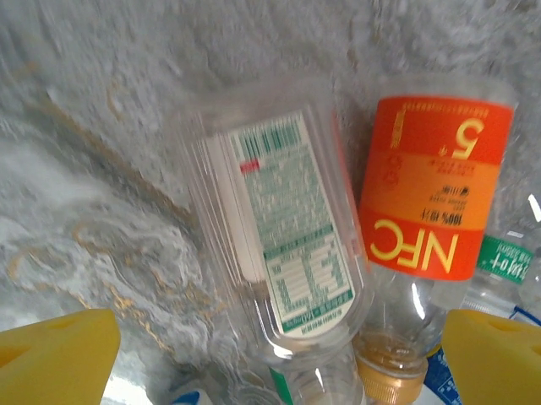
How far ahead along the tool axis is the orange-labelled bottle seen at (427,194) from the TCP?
~5.7cm

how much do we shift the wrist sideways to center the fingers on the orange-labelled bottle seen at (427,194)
6.1cm right

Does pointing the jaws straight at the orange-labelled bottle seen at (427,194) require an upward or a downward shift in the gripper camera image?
Up

